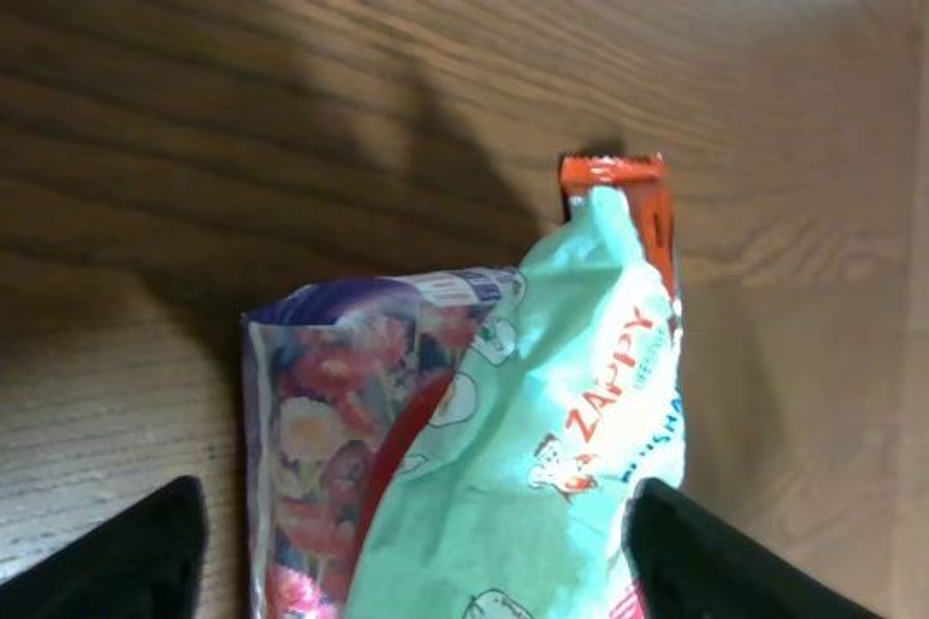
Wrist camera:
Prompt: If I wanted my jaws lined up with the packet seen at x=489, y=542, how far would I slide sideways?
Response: 1.4 cm right

